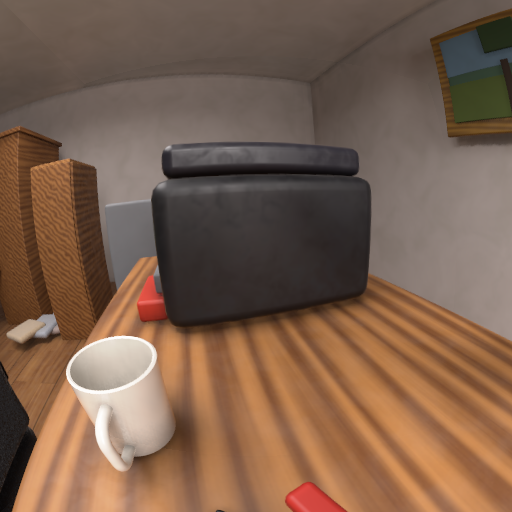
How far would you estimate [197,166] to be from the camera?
1.246 ft

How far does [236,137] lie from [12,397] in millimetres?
3344

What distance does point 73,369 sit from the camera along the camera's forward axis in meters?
0.176

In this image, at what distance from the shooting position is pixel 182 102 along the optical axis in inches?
109.19

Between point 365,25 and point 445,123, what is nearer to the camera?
point 445,123

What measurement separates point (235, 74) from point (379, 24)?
1.996 m

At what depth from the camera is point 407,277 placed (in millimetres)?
2048

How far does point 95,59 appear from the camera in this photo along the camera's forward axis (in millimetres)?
1782

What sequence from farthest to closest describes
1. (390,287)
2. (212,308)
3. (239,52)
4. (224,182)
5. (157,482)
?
1. (239,52)
2. (390,287)
3. (212,308)
4. (224,182)
5. (157,482)

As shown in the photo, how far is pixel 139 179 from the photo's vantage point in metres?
2.866

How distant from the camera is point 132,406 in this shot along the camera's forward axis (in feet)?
0.534

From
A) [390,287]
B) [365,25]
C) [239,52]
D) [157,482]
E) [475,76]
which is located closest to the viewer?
[157,482]

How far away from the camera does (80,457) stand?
0.154 m

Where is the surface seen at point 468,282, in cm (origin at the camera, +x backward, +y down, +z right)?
(-140.4, 19.4, 155.8)

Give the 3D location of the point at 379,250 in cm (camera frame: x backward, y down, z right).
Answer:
(-240.7, -5.7, 126.9)

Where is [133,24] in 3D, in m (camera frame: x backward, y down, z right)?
(-1.410, -2.070, -1.095)

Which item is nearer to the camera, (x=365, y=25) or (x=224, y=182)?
(x=224, y=182)

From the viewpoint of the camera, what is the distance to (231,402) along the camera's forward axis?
261 millimetres

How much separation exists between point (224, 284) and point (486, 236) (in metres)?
1.822

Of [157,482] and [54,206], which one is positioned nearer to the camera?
[157,482]

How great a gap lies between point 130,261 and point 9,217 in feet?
5.719

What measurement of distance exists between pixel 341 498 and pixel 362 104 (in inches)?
117.55

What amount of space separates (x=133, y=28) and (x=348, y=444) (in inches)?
113.07
